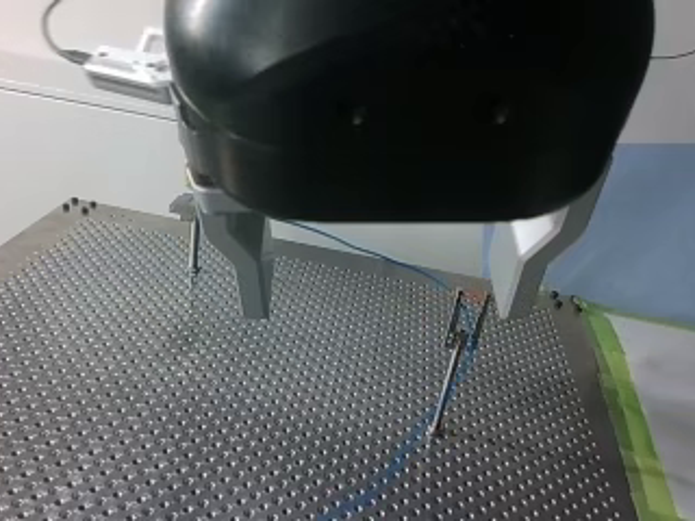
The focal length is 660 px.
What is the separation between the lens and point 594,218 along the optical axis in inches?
50.99

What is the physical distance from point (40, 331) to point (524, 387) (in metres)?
0.561

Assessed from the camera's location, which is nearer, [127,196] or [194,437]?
[194,437]

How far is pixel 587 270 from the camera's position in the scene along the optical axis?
1.216 m

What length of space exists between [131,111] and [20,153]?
299 millimetres

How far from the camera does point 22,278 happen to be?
2.686ft

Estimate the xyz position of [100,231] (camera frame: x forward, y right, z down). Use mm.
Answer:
(969, -363, -43)

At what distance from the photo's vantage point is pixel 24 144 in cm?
151.6

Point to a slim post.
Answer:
[446,380]

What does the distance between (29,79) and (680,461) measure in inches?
58.03

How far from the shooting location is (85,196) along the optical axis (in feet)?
5.100

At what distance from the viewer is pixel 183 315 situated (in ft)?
2.640

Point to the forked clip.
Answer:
(472, 311)

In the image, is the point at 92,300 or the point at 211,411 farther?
the point at 92,300

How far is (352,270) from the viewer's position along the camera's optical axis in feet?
3.256

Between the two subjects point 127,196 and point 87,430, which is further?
point 127,196

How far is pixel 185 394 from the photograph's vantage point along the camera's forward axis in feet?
2.206

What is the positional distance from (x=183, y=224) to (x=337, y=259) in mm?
250

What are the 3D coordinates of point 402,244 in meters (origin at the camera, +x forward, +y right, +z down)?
(1.372, 0.115, -0.034)
